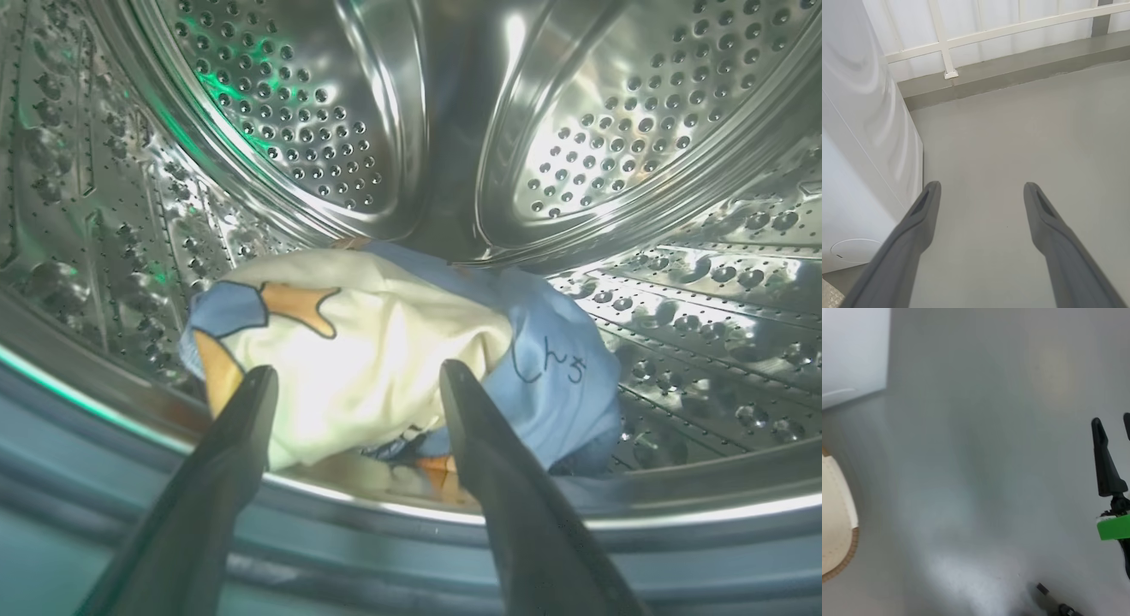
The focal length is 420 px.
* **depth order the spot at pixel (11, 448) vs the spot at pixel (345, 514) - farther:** spot at pixel (345, 514)
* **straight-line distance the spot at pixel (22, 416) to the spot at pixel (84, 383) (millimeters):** 17
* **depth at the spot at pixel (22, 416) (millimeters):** 102
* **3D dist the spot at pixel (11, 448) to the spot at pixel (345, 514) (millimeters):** 97
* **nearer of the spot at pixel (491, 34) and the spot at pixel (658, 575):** spot at pixel (658, 575)
